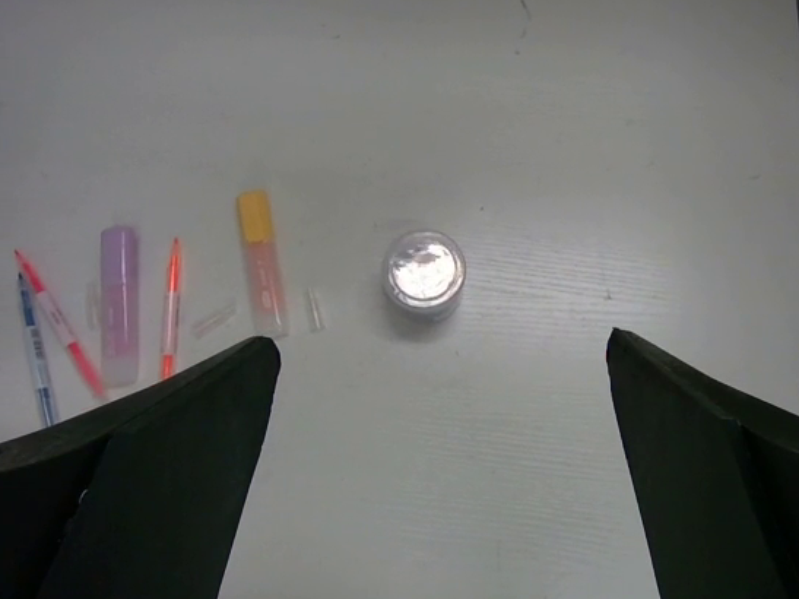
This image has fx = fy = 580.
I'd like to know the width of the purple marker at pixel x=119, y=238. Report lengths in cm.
2.6 cm
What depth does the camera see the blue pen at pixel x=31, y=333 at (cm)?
42.6 cm
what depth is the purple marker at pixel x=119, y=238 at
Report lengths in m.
0.436 m
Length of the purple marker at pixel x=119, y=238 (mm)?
120 mm
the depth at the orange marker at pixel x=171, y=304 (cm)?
43.5 cm
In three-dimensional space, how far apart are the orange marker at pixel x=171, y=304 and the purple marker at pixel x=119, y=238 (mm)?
65 mm
